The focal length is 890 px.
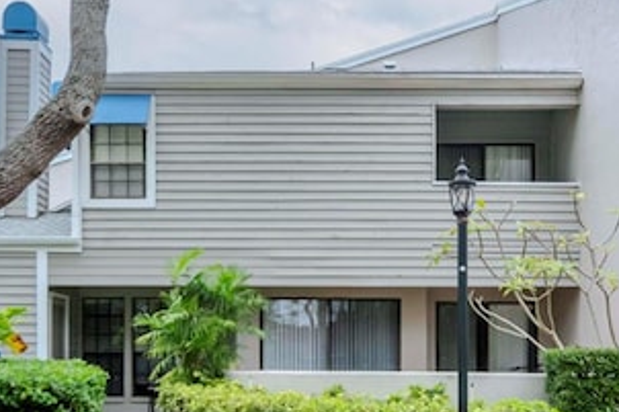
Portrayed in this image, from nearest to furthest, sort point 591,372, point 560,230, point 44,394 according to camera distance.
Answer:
point 44,394
point 591,372
point 560,230

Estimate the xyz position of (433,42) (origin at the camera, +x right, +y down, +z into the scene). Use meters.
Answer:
(2.09, -2.76, 14.95)

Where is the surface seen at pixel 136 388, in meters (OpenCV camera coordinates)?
(-2.68, 2.83, 13.94)

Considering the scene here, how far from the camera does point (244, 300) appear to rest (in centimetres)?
1122

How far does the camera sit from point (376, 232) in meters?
12.4

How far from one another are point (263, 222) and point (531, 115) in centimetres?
446

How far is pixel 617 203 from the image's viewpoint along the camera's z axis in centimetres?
1145

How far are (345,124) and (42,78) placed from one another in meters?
4.47

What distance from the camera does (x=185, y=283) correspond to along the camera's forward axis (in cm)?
1189

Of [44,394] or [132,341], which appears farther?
[132,341]

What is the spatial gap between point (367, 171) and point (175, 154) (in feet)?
8.87

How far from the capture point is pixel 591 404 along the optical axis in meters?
9.63

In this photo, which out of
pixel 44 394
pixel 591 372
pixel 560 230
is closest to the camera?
pixel 44 394

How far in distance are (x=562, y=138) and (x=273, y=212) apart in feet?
14.6

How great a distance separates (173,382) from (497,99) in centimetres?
590

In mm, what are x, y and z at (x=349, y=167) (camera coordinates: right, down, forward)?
(567, -547, 12534)

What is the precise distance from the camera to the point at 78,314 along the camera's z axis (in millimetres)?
14035

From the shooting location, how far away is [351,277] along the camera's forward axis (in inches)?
491

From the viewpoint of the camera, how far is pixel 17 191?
6.78 m

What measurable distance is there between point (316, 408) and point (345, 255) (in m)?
4.00

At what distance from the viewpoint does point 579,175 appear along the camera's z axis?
12475mm

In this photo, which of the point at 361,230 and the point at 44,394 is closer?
the point at 44,394

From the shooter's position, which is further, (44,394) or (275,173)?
(275,173)
